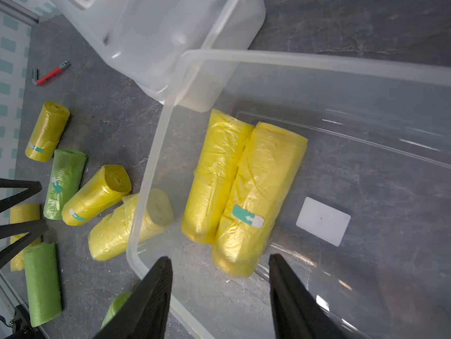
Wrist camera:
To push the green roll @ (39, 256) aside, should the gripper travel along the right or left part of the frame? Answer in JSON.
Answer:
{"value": "left"}
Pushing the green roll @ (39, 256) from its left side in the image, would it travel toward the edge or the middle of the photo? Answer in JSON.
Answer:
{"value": "the middle"}
